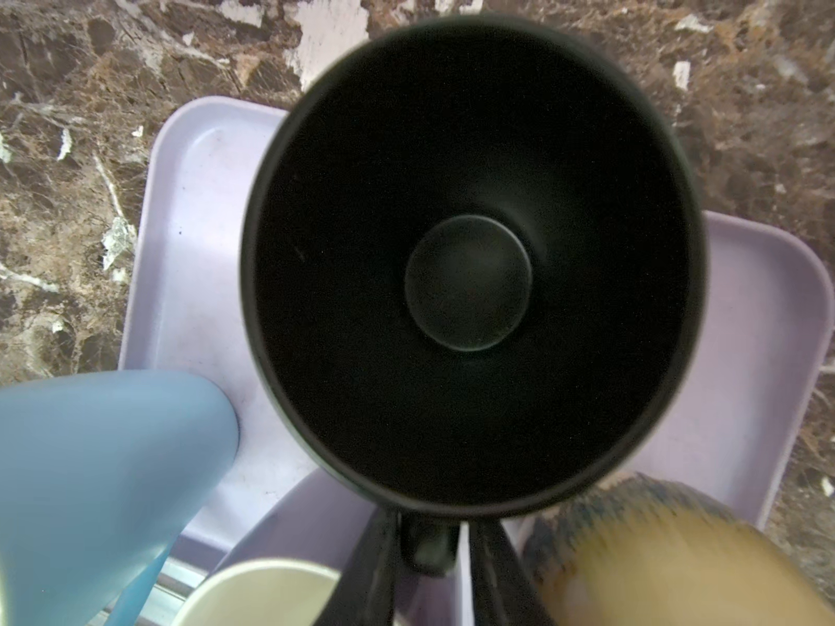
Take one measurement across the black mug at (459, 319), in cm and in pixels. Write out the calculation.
Real span ≈ 8.4 cm
Edges: (245, 321), (700, 318)
Span in the image = √((700 − 245)² + (321 − 318)²) = 455 px
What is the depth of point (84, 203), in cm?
19.4
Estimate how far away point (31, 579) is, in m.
0.089
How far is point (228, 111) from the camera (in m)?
0.168
